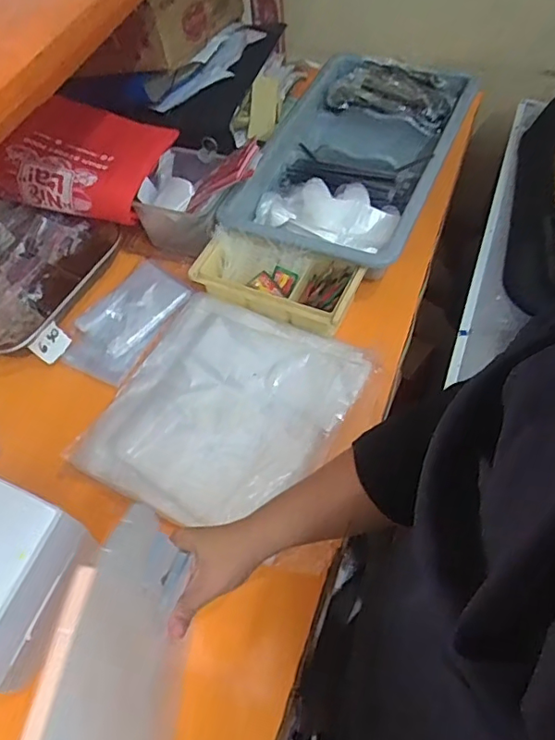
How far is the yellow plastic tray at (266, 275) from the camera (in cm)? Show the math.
Edge pixels: (200, 255), (350, 304)
True size ≈ 23.0 cm
Size in pixels = √((350 − 200)² + (304 − 255)²) = 158 px
Focal length ≈ 550 px
Depth = focal length × true size ÷ size in pixels = 550 × 23.0 ÷ 158 = 80.1 cm
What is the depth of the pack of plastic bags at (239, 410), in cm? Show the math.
Edge pixels: (286, 324), (165, 517)
True size ≈ 30.1 cm
Size in pixels = √((286 − 165)² + (517 − 324)²) = 228 px
Depth = focal length × true size ÷ size in pixels = 550 × 30.1 ÷ 228 = 72.6 cm
